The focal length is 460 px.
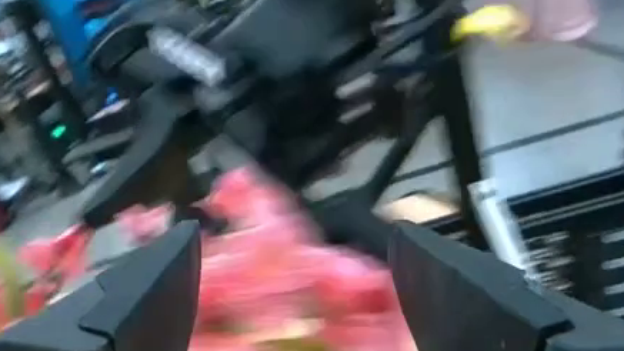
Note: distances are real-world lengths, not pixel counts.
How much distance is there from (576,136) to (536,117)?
12.77 inches

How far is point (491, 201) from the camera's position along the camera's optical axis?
1.947 ft

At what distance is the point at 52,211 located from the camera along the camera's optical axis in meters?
3.712

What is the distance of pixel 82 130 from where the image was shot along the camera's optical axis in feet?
4.091

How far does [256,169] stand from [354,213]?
5.9 cm

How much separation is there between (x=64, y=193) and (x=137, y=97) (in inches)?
165.94

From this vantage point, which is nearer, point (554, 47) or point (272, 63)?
point (272, 63)

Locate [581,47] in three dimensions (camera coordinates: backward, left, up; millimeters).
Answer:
(-3629, -1983, 949)

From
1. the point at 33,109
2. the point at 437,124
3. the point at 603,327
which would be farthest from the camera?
the point at 33,109

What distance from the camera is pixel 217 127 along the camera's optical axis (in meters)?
0.244

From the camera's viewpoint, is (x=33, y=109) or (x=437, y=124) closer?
(x=437, y=124)

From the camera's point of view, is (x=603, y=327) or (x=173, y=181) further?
(x=173, y=181)

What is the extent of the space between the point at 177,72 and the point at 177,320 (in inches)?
7.54

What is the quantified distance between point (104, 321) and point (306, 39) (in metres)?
0.170

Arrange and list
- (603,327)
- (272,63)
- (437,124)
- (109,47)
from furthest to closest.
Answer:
(437,124)
(109,47)
(272,63)
(603,327)

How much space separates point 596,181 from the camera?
68.1cm

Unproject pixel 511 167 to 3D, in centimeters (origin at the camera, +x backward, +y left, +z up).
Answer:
(-250.0, -101.6, 4.1)

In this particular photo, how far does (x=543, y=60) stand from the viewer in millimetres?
3623

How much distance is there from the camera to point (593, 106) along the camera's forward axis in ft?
9.239

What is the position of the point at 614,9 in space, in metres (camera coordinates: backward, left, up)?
(-4.135, -2.523, 1.400)

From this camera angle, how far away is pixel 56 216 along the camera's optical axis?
3.589 metres

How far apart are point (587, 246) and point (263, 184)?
569mm

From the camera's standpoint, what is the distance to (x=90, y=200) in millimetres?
213
